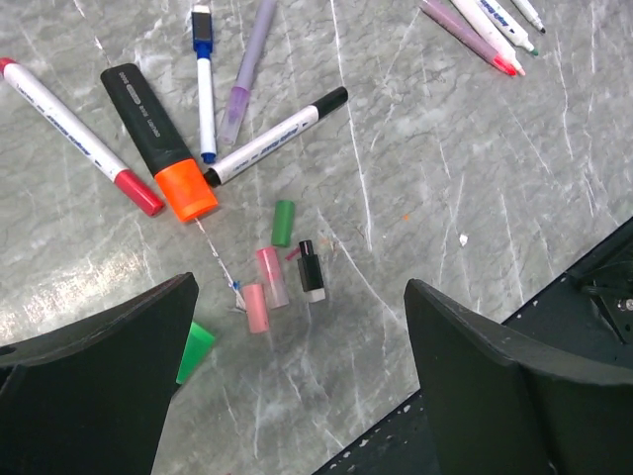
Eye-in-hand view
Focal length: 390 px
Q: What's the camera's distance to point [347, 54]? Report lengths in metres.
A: 0.302m
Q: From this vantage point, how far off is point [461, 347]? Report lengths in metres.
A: 0.092m
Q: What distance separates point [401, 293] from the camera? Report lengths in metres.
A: 0.284m
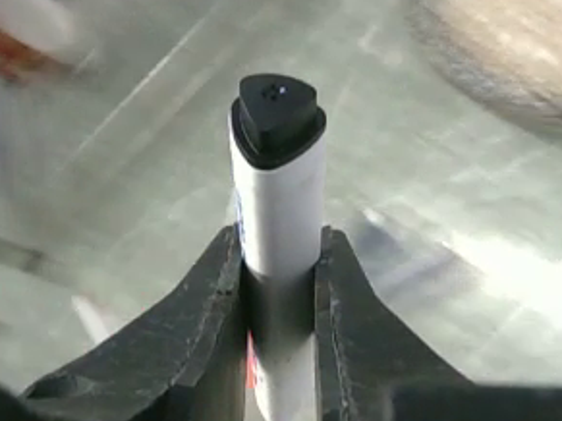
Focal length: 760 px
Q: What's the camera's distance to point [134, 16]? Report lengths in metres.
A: 0.720m
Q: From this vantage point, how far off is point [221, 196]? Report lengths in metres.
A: 0.549m
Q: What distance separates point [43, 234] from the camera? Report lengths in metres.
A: 0.690m
